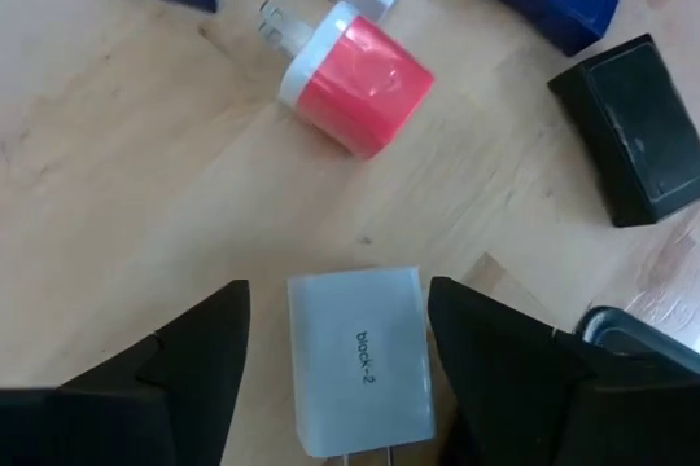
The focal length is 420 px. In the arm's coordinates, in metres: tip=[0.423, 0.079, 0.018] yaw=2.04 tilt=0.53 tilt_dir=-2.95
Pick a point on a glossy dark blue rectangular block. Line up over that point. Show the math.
Glossy dark blue rectangular block: at (569, 21)
Spot straight below the gripper: (348, 304)
Error right in the picture ≈ 0.084 m
Error up in the picture ≈ 0.100 m
Picture right, in the arm's axes = (cos(yaw), sin(yaw)) = (cos(2.04), sin(2.04)) = (-0.452, 0.892)
Picture up, in the arm's axes = (-sin(yaw), cos(yaw)) = (-0.892, -0.452)
Move = error right × picture right + error up × picture up = 0.084 × (-0.452, 0.892) + 0.100 × (-0.892, -0.452) = (-0.127, 0.030) m
New position = tip + move = (0.423, 0.079) + (-0.127, 0.030) = (0.296, 0.109) m
Length of the move = √((-0.127)² + 0.030²) = 0.130 m
Lined up before the move (within 0.02 m)? 0.130 ≥ 0.02, so no
